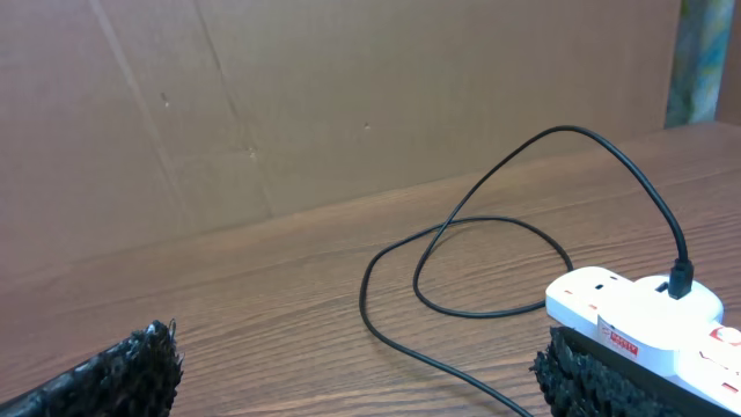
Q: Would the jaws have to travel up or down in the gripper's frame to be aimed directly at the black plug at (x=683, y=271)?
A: down
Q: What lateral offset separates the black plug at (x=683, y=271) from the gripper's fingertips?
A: 19.8 centimetres to the right
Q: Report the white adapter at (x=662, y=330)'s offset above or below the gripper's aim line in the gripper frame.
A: 9.1 centimetres down
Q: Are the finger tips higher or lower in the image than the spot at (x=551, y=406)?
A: higher
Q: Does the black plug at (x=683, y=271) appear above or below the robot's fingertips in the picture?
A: above
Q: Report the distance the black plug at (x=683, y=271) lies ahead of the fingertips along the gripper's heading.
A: 12.6 centimetres
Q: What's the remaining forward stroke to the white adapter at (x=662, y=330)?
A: 10.4 centimetres
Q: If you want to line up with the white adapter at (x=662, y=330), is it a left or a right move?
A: right
